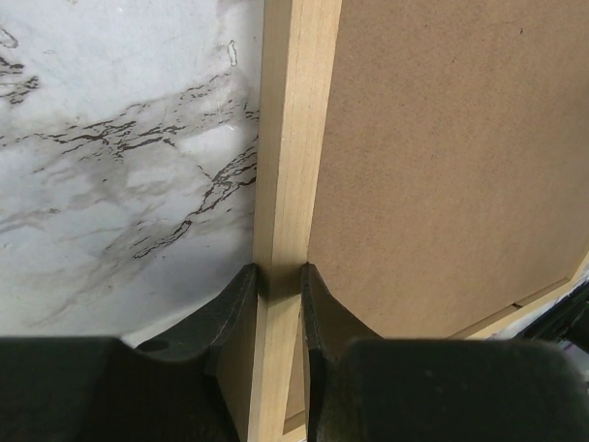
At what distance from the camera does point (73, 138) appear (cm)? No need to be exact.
Somewhere near 10 centimetres.
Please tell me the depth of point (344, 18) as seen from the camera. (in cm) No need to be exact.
Estimated at 11 centimetres.
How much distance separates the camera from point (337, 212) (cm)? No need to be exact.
15 centimetres, roughly.
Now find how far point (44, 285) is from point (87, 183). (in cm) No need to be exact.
That's roughly 4 centimetres.
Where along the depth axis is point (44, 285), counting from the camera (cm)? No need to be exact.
Depth: 11 centimetres.
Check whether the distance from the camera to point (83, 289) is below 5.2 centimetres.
no
